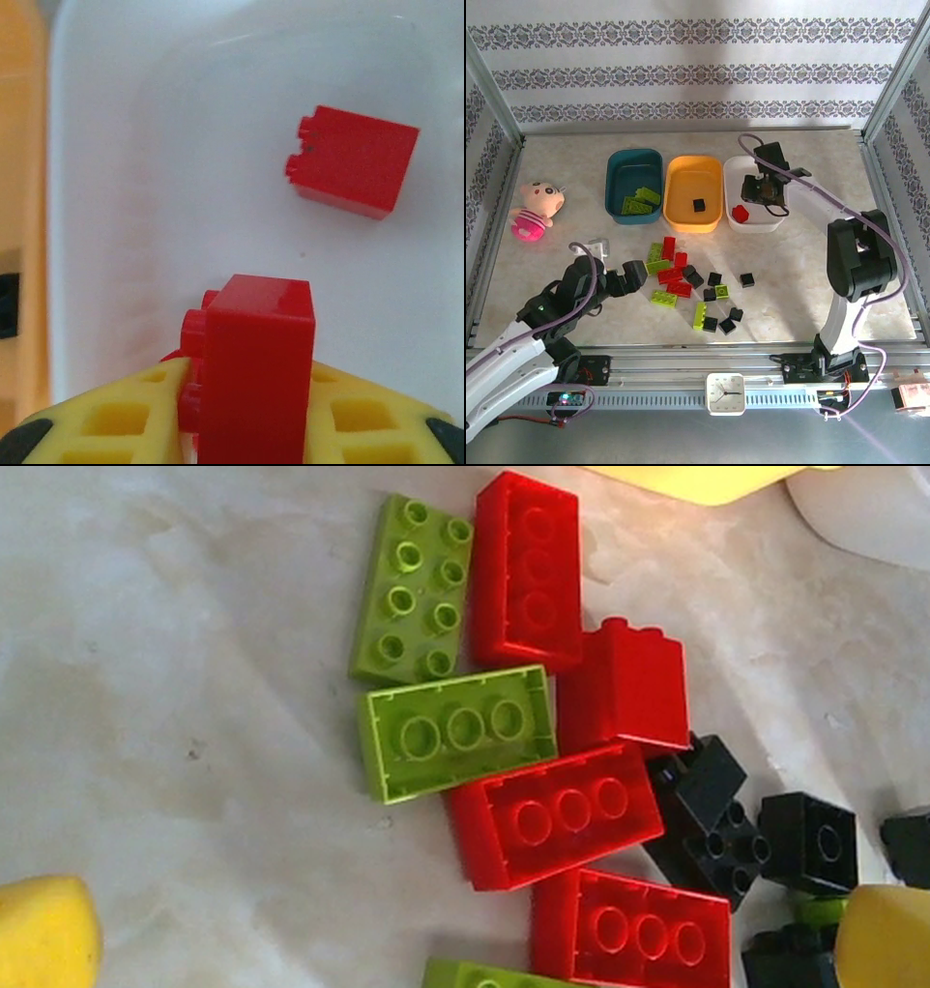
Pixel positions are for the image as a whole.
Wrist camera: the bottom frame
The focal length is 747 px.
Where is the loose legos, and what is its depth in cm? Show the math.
Location: (558, 822)
Opposite edges: (540, 766), (569, 867)
Size in the image = sqrt((569 - 540)^2 + (867 - 766)^2) = 105 px
True size ≈ 3.1 cm
Distance from the camera = focal length * true size / size in the image = 747 * 3.1 / 105 = 22.1 cm
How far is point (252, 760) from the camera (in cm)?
20.5
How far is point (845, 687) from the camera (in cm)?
35.2
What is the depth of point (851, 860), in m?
0.282
